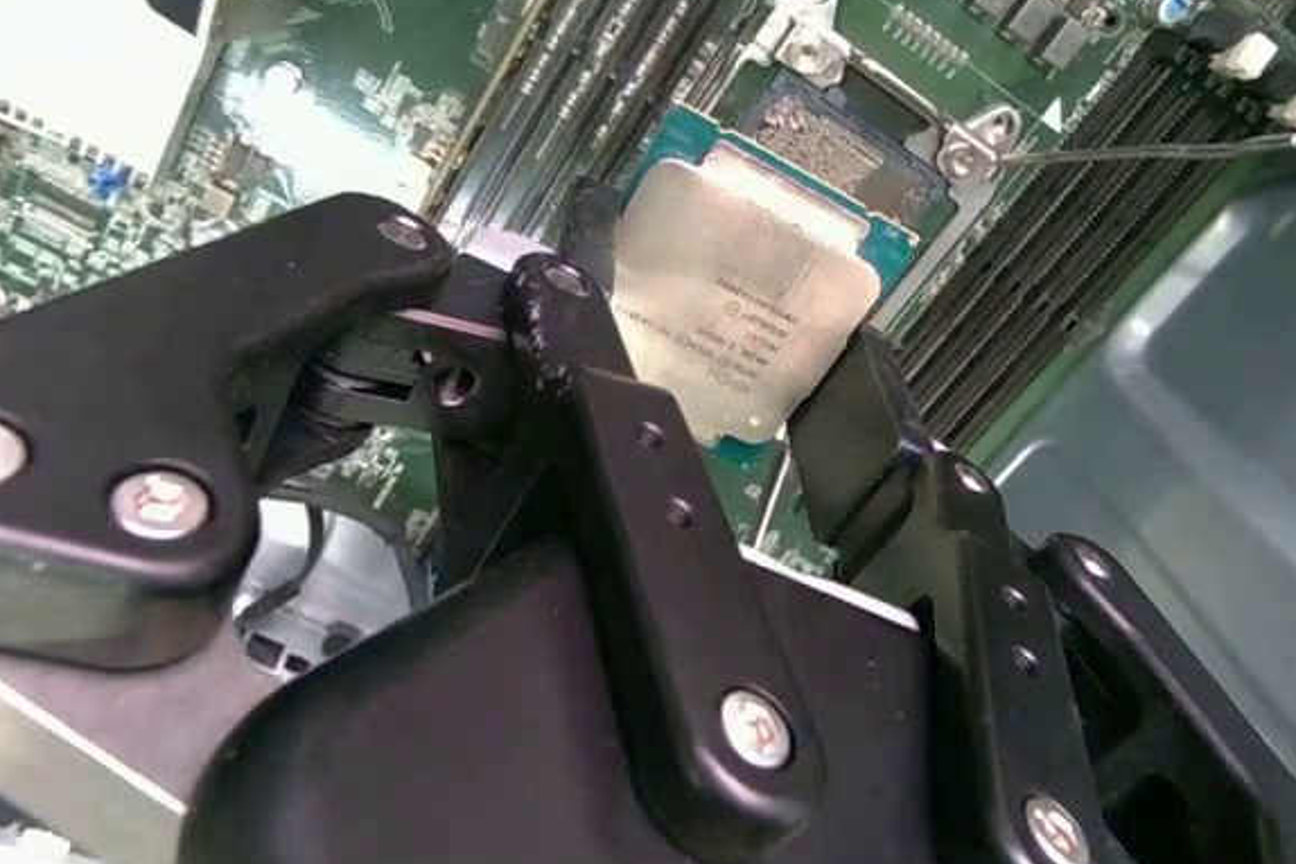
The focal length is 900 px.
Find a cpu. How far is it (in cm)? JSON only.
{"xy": [737, 307], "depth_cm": 14.2}
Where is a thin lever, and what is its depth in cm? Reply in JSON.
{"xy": [1139, 152], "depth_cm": 21.6}
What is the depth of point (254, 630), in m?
0.288
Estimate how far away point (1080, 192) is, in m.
0.223
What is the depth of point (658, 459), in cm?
8.3
